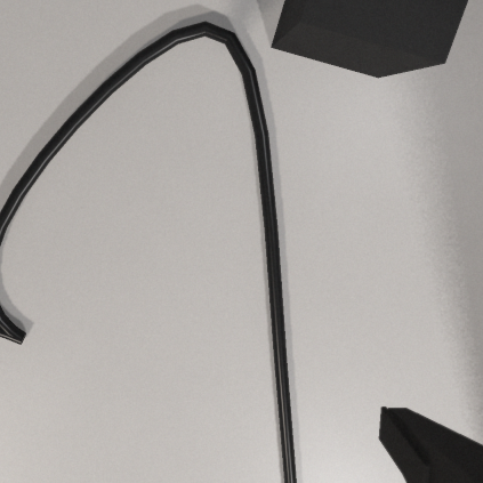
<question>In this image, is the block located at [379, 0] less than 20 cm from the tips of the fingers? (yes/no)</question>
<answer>yes</answer>
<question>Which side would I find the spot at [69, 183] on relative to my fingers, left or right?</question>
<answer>left</answer>
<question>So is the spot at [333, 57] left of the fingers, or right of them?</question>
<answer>right</answer>
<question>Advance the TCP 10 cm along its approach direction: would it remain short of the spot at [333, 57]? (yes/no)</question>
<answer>no</answer>
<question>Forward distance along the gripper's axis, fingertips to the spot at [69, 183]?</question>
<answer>about 7.8 cm</answer>
